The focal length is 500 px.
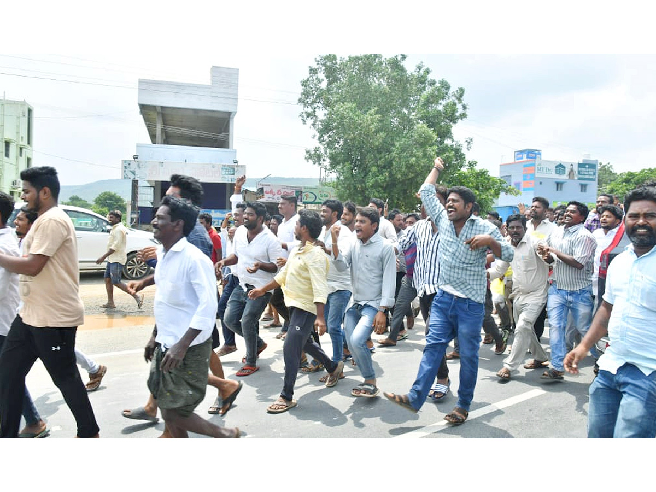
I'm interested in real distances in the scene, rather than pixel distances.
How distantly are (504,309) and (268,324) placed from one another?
11.9 feet

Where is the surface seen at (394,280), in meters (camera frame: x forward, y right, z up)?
(4.83, 0.64, -0.33)

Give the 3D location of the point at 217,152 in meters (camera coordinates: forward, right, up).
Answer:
(26.83, -5.89, 4.99)

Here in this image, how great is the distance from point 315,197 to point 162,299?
31767 mm

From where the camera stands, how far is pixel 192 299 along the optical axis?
314 centimetres

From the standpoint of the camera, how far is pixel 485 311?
21.4 ft

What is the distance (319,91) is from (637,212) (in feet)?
78.1

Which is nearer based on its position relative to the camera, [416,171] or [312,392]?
[312,392]

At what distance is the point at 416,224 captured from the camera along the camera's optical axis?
224 inches

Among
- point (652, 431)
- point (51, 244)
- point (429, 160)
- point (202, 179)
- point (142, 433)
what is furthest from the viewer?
point (202, 179)

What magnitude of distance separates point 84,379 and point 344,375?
2.73 metres

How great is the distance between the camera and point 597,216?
7.11 metres

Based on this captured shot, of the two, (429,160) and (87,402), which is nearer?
(87,402)

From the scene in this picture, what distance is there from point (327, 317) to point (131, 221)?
23.3 meters

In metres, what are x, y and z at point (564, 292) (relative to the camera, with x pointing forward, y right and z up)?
(5.26, 2.47, -0.48)

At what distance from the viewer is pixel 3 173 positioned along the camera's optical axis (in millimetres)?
40375

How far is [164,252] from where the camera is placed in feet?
10.6

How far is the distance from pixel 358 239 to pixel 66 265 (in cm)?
268

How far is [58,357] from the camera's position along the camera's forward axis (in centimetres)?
338

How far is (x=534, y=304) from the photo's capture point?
17.7 ft

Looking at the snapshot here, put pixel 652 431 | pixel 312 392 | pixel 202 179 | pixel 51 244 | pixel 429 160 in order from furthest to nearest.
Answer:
1. pixel 202 179
2. pixel 429 160
3. pixel 312 392
4. pixel 51 244
5. pixel 652 431

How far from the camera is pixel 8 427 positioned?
11.0ft

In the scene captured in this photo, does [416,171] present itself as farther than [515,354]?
Yes
